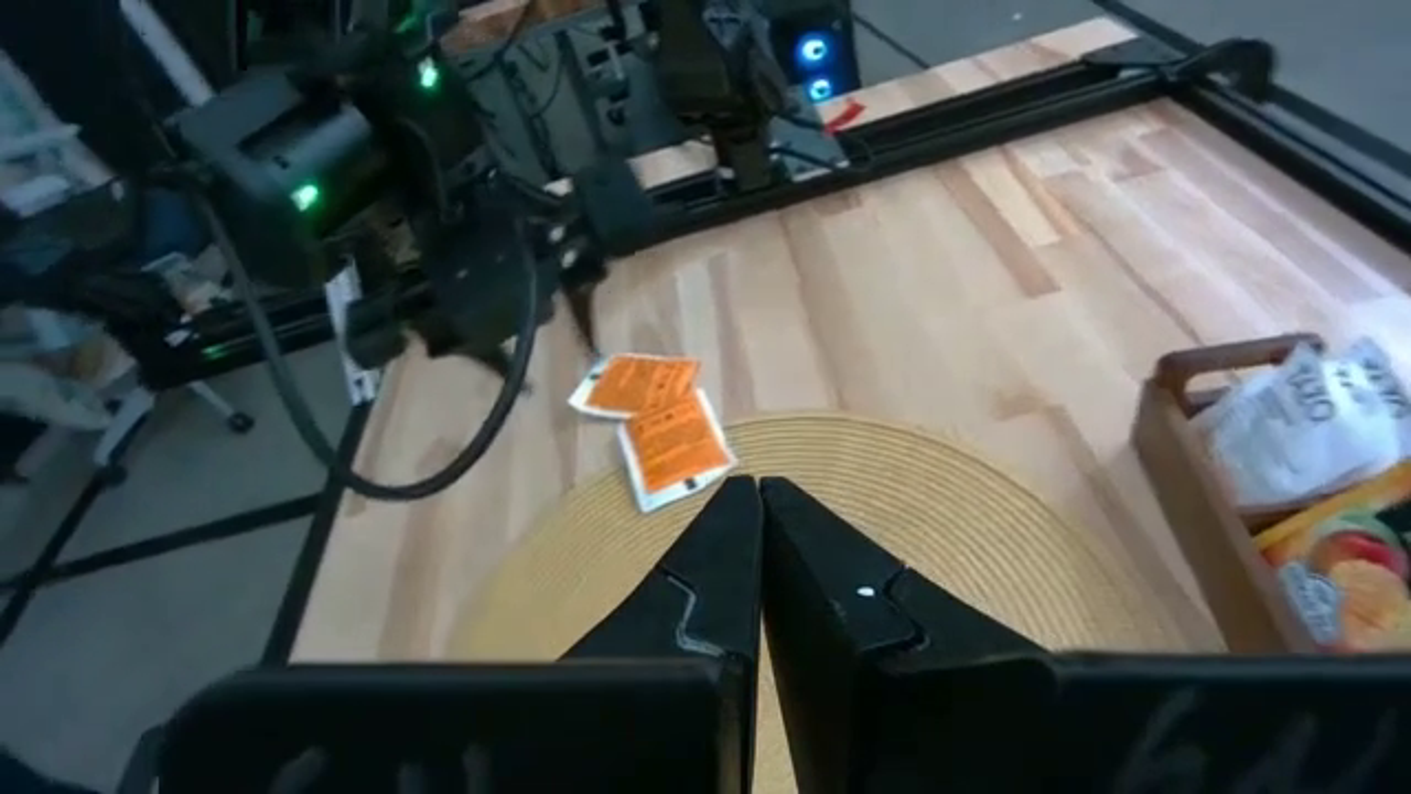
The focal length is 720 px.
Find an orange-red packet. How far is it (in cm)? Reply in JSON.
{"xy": [677, 455], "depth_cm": 46.6}
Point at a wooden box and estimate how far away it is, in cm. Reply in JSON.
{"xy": [1262, 627], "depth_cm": 28.6}
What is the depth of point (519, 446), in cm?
52.4
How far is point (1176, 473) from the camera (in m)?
0.343
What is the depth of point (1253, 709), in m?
0.035
